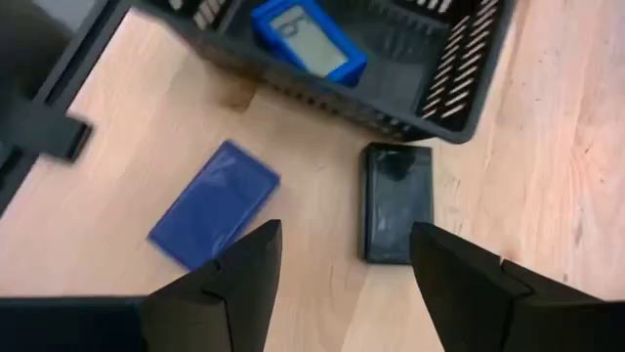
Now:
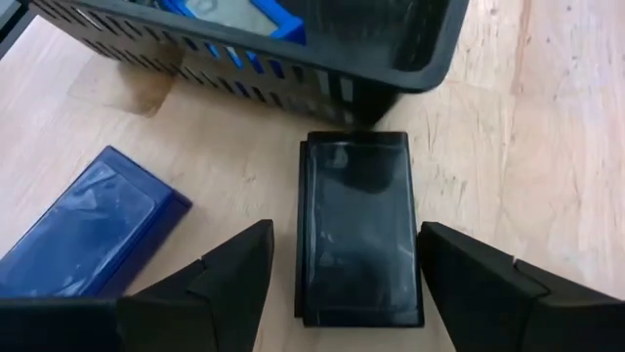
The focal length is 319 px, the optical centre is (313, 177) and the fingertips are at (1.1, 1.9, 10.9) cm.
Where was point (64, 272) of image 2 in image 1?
[211, 227]
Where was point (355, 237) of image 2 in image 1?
[398, 213]
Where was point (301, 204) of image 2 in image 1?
[362, 191]
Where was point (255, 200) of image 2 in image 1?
[325, 183]
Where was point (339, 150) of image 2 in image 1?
[390, 156]
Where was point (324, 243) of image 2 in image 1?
[380, 215]
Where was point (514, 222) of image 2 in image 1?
[486, 208]
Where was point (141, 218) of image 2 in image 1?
[260, 193]
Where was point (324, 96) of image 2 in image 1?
[379, 120]
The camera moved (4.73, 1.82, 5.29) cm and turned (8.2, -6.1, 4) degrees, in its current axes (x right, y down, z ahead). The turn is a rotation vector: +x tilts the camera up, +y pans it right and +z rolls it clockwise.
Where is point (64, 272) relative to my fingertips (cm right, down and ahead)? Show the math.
Match in image 1: (211, 227)
Lens distortion: small
With the camera's turn undone = (211, 227) rotated by (-8.2, 6.1, -4) degrees = (250, 279)
Shift in x = 250 − 64 = 186 px
Pixels from centre = 250 − 313 = -63 px
Depth = (focal length × move right − pixels from centre × move ahead) ÷ shift = (319 × 4.73 − (-63) × 5.29) ÷ 186 = (1508.87 − (-333.27)) ÷ 186 = 1842.14 ÷ 186 = 9.9 cm
Right of the camera = (x − centre x) × depth ÷ focal length = (64 − 313) × 9.9 ÷ 319 = -7.7 cm
Down from the camera = (y − centre y) × depth ÷ focal length = (272 − 177) × 9.9 ÷ 319 = 2.9 cm
From the fingertips = (right, down, depth) − fingertips = (-7.7, 2.9, 9.9) − (1.1, 1.9, 10.9) = (-8.8, 1.0, -1.0) cm
Would the fingertips close on that exact spot? no
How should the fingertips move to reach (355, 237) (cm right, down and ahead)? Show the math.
Match in image 1: (398, 213)
Lens distortion: small
With the camera's turn undone = (398, 213) rotated by (-8.2, 6.1, -4) degrees = (443, 255)
Shift in x = 443 − 355 = 88 px
Pixels from centre = 443 − 313 = 130 px
Depth = (focal length × move right − pixels from centre × move ahead) ÷ shift = (319 × 4.73 − 130 × 5.29) ÷ 88 = (1508.87 − 687.7) ÷ 88 = 821.17 ÷ 88 = 9.3 cm
Right of the camera = (x − centre x) × depth ÷ focal length = (355 − 313) × 9.3 ÷ 319 = 1.2 cm
Down from the camera = (y − centre y) × depth ÷ focal length = (237 − 177) × 9.3 ÷ 319 = 1.7 cm
From the fingertips = (right, down, depth) − fingertips = (1.2, 1.7, 9.3) − (1.1, 1.9, 10.9) = (0.1, -0.2, -1.6) cm
Would the fingertips close on that exact spot? yes
